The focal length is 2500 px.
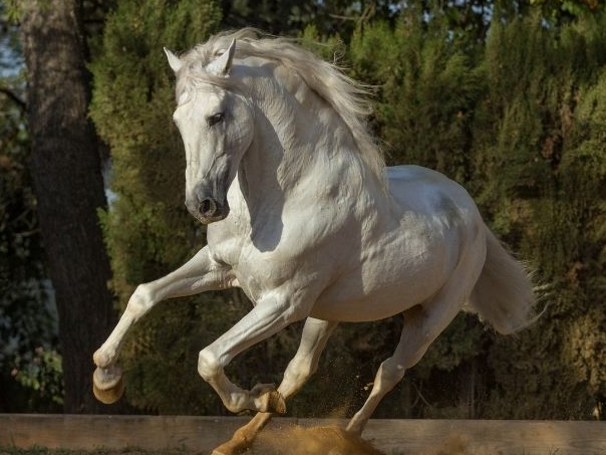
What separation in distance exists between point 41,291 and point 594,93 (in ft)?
25.4

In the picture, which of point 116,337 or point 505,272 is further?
point 505,272

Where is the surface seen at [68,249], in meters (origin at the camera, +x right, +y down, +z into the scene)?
(-1.86, 0.18, 19.85)

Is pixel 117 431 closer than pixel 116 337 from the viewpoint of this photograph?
No

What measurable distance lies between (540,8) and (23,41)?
4.20 metres

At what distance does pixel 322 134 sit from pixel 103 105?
6209 mm

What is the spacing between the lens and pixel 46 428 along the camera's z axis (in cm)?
1588

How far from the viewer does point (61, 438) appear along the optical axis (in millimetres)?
15878

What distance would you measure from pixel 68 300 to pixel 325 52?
331 cm

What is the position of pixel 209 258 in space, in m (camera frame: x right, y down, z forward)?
(-0.46, 0.15, 12.17)

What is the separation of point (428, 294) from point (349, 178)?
1.34 metres

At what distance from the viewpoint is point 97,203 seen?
20115 mm

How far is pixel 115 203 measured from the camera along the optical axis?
1807 centimetres

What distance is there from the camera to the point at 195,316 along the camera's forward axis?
59.9 feet

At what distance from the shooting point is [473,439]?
52.2 ft

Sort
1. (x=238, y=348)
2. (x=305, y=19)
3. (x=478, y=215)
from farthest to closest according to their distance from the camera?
1. (x=305, y=19)
2. (x=478, y=215)
3. (x=238, y=348)

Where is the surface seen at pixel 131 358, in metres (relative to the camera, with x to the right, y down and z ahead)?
(-1.24, 0.94, 18.10)

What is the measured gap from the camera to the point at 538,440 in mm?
16006

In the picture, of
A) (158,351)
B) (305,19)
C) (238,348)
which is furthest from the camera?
(305,19)

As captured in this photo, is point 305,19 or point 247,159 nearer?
point 247,159

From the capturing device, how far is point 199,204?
10763 mm

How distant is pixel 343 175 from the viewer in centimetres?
1206

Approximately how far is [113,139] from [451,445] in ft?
13.6
